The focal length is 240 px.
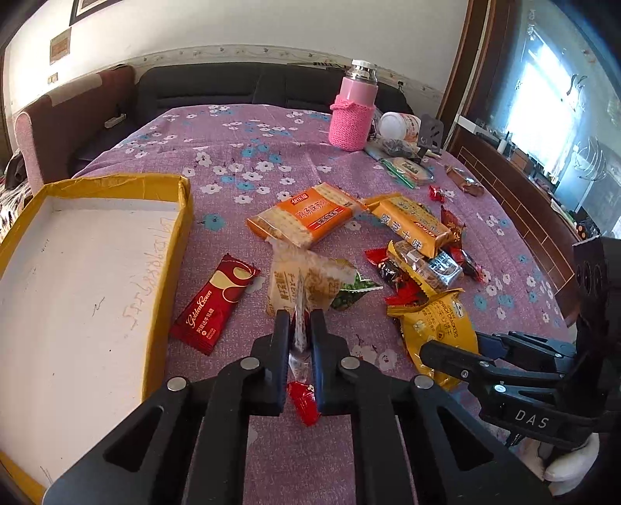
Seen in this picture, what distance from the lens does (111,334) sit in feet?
0.440

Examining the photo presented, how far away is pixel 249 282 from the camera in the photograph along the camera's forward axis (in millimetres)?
192

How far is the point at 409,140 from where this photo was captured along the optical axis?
1.685 ft

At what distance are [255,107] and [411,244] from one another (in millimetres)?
558

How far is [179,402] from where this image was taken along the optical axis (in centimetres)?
5.3

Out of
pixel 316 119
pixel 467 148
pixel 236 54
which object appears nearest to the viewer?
pixel 316 119

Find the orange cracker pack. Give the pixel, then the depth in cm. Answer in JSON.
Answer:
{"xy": [307, 220], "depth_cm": 23.7}

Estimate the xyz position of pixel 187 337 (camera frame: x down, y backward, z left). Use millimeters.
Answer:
(60, -152, 80)

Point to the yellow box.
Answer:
(183,233)

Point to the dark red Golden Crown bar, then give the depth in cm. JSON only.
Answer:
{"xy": [215, 305], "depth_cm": 16.8}

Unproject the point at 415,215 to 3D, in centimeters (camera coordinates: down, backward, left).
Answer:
(-4.4, -24.2, -13.0)

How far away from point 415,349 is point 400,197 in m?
0.190

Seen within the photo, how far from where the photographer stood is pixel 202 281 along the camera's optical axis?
0.626ft

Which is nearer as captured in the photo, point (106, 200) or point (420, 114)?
point (106, 200)

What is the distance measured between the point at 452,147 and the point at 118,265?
5.556ft

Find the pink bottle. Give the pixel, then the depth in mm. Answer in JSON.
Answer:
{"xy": [353, 113], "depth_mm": 376}

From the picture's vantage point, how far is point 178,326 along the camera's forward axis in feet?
0.507

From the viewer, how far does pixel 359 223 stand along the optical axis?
27.8 centimetres

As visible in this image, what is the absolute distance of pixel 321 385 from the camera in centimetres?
7.0

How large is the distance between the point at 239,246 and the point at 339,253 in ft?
0.326
